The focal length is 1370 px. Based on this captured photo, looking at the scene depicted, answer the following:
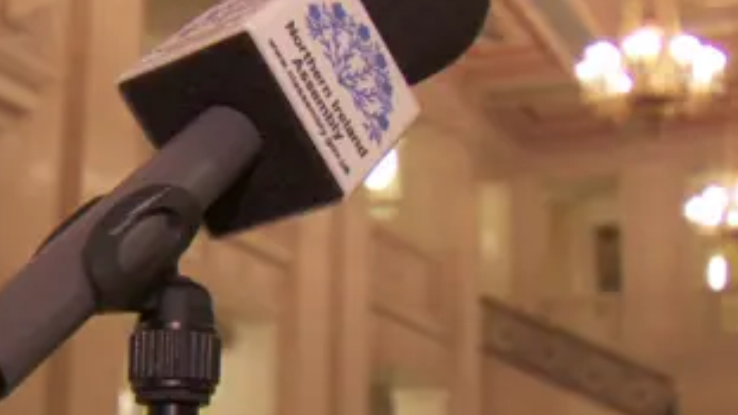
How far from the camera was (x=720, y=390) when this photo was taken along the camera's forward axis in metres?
17.2

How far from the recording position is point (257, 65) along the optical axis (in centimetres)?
170

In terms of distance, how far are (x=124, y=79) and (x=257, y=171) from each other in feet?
0.68

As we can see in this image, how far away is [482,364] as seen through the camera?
16.1 meters

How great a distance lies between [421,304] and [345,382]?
276cm

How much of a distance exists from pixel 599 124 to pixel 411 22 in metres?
16.4

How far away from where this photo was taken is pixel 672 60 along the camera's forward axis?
9886 millimetres

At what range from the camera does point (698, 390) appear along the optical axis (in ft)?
56.6

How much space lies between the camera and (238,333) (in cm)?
1127

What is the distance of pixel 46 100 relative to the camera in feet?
27.5

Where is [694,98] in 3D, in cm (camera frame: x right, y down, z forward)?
(245, -82, 1030)

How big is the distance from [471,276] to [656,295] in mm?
3316

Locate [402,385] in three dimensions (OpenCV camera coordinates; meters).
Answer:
(0.36, 1.95, 14.97)

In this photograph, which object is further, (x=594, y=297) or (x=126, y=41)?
(x=594, y=297)

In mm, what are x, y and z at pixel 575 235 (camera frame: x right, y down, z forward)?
(3349, 462, 22158)

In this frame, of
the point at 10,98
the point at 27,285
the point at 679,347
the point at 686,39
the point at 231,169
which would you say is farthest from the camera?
the point at 679,347

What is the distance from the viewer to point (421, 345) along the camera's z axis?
14386 mm

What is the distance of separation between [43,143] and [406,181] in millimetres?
7802

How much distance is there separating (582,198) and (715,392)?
552 centimetres

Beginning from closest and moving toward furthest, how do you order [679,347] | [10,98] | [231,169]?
1. [231,169]
2. [10,98]
3. [679,347]

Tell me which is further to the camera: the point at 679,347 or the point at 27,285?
the point at 679,347

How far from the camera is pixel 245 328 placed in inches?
444

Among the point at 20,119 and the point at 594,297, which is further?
the point at 594,297
